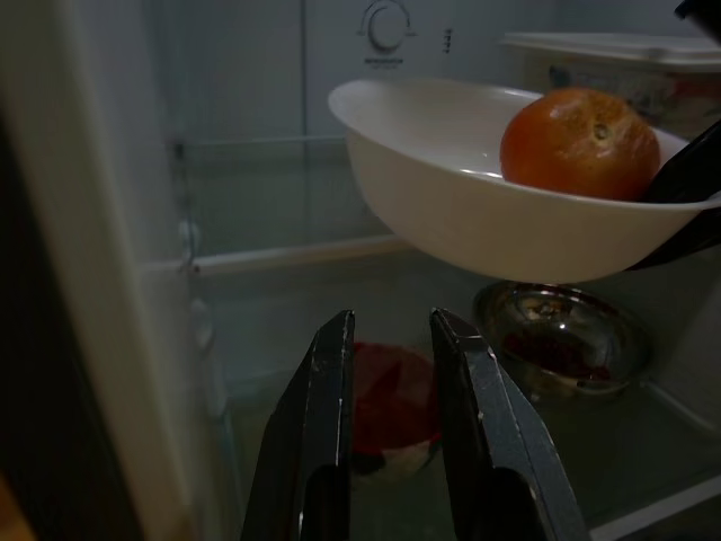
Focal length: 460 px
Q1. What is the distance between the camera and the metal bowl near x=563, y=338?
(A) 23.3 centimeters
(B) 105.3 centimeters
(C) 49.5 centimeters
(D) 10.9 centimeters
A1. C

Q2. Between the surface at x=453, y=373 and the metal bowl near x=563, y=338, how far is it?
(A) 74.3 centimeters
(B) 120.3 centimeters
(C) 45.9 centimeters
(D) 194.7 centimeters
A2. C

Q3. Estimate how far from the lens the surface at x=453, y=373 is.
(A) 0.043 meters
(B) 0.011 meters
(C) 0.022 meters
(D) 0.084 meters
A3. D

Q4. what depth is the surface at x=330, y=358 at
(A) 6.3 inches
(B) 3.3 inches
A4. B

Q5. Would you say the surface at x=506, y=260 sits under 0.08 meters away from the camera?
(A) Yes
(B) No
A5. B

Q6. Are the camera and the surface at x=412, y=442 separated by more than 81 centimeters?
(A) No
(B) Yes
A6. A

